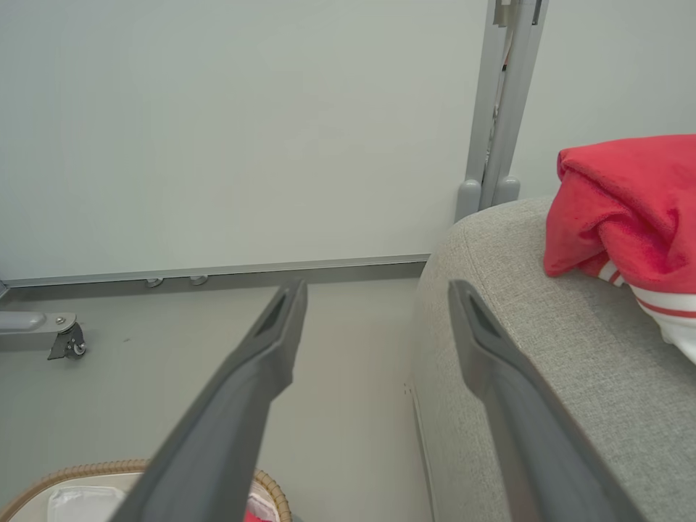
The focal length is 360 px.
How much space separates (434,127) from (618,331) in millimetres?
431

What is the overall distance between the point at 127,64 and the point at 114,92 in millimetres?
48

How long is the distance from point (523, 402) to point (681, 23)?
68.6 cm

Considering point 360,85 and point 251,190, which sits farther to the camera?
point 251,190

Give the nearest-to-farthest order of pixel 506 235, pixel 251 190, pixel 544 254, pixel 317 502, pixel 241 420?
pixel 241 420
pixel 544 254
pixel 506 235
pixel 317 502
pixel 251 190

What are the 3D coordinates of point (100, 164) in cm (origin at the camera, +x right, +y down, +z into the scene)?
(-40.0, -15.7, 58.4)

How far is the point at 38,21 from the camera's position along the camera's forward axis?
0.457 m

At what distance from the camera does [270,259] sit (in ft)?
2.330

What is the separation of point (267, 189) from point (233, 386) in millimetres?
572

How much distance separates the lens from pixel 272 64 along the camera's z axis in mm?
497

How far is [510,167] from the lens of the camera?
597 mm

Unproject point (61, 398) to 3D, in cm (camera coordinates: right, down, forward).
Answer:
(-48.2, 23.2, 60.6)

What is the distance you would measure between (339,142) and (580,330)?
449 mm

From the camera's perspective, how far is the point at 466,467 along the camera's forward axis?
237 millimetres

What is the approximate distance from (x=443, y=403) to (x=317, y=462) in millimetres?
289

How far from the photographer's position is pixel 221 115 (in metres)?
0.540

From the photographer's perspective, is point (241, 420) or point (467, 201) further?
point (467, 201)

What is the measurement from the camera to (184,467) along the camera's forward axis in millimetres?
59

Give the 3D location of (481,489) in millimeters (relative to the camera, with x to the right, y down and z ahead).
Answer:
(83, 142, 216)

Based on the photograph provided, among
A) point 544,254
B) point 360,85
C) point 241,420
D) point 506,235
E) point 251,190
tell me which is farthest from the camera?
point 251,190

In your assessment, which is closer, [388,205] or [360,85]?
[360,85]

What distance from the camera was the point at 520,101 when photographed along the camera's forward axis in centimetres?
53.0

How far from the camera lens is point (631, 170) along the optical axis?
192 millimetres
